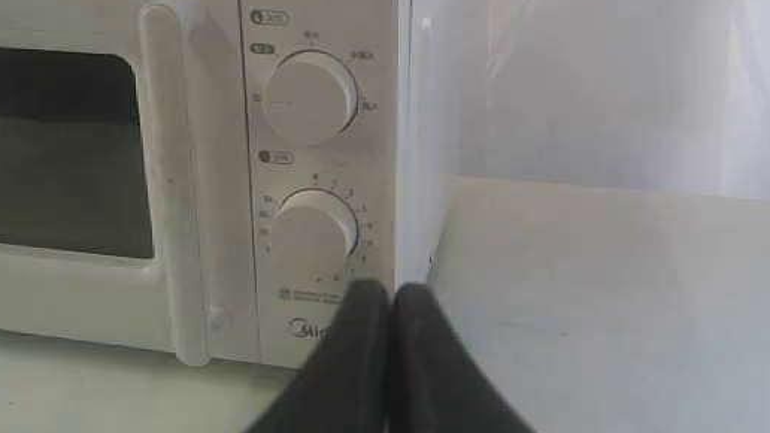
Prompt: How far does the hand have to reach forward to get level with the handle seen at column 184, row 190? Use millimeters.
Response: 249 mm from the fingertips.

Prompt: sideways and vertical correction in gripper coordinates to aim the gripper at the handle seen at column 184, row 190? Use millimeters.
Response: Move the gripper 103 mm to the left and 85 mm down.

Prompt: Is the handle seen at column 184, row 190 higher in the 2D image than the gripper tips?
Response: Yes.

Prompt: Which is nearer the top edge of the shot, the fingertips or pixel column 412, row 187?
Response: Pixel column 412, row 187 is closer to the top edge than the fingertips.

